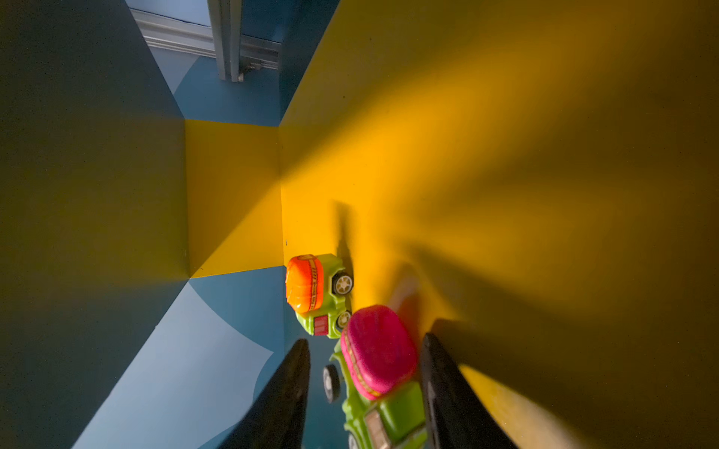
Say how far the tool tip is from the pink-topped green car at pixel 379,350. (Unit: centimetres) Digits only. 0.7
